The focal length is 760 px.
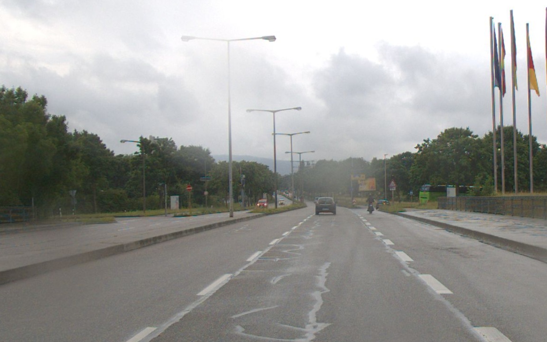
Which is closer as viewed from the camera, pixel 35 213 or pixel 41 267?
pixel 41 267

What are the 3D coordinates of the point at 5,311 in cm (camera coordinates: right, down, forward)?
(-333, 168, 987)

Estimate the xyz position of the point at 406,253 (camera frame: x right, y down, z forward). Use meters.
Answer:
(3.29, 1.95, 18.57)

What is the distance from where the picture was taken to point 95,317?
9226 millimetres

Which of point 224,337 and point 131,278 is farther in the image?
point 131,278

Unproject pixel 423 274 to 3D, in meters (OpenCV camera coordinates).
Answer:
(2.72, 1.78, 13.57)

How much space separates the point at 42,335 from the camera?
7.99 meters

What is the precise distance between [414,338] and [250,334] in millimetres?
1724

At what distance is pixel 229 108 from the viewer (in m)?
45.7

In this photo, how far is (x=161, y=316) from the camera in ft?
30.3

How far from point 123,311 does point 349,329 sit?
3.12m

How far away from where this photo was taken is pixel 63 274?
1435 centimetres

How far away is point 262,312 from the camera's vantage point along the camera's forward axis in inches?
371

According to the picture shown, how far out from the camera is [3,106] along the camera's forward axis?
56.2 m

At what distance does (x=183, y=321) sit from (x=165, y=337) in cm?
104

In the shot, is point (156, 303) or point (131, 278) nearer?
point (156, 303)

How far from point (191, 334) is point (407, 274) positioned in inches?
259

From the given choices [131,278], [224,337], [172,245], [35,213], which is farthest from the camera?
[35,213]

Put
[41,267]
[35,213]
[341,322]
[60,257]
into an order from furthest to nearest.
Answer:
[35,213]
[60,257]
[41,267]
[341,322]

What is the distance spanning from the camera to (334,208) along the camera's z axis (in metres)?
61.7

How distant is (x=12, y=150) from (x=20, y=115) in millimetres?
6189

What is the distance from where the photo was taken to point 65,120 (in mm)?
61052

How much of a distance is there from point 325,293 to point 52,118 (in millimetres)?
53326
